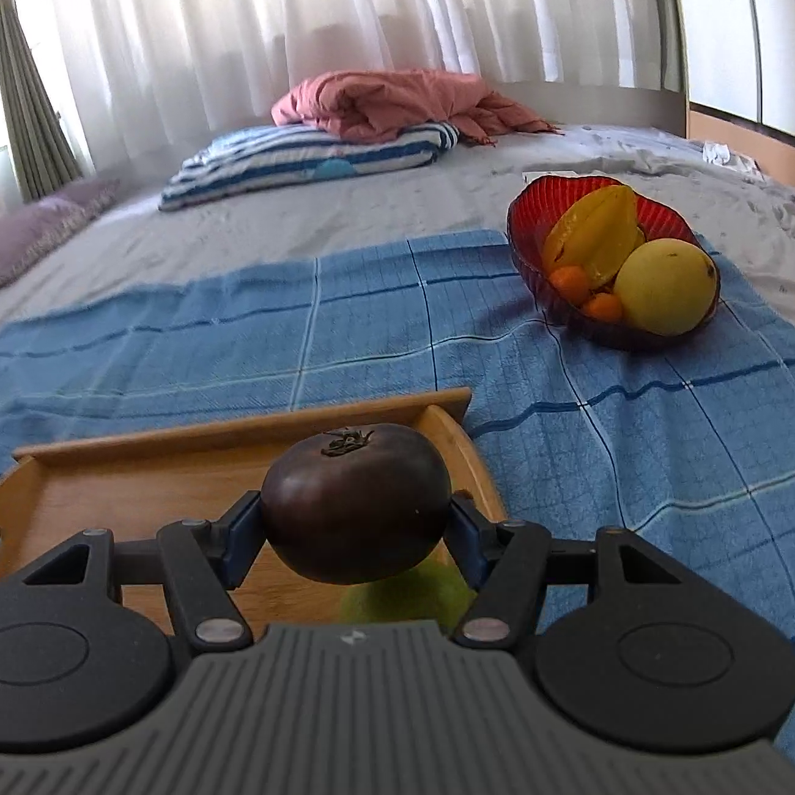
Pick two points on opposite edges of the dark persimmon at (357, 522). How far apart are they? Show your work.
Actual size ≈ 4.6 cm
Endpoints: (335, 429), (371, 581)
Apparent size = √((371 - 335)² + (581 - 429)²) = 156 px
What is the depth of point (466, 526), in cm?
10.7
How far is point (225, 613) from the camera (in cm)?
6.1
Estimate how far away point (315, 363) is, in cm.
38.3
